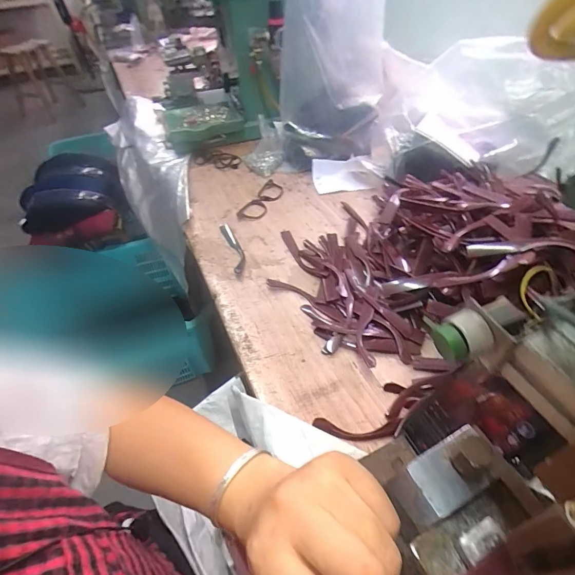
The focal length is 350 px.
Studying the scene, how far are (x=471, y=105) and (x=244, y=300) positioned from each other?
0.595m

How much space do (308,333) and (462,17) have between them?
3.603 ft

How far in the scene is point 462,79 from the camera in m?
0.689

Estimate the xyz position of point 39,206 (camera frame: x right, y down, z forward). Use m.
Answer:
(-0.980, -0.319, 1.395)

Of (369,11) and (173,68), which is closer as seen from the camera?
(369,11)

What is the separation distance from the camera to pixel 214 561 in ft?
1.265

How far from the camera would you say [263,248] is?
0.651 m

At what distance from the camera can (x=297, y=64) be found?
2.567 ft

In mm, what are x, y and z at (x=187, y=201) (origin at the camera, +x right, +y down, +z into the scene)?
(-206, -176, 725)

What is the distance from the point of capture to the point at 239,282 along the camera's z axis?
1.940 feet

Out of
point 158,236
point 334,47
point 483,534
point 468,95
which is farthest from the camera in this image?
point 158,236

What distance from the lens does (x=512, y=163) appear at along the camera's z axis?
675 mm

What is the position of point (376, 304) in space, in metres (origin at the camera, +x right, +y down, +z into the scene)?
(0.131, 0.025, 0.518)

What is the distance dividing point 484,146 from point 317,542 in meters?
0.750

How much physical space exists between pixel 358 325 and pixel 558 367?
0.356 metres

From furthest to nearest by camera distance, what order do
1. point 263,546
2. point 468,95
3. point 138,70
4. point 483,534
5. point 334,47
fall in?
point 138,70, point 334,47, point 468,95, point 483,534, point 263,546

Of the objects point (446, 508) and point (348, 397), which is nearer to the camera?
point (446, 508)

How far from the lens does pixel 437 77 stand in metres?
0.696

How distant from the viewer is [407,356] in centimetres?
47.6

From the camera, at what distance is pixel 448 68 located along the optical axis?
688 millimetres

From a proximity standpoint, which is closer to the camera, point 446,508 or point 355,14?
point 446,508

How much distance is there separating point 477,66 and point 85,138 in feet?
6.872

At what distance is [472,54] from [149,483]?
85.9 cm
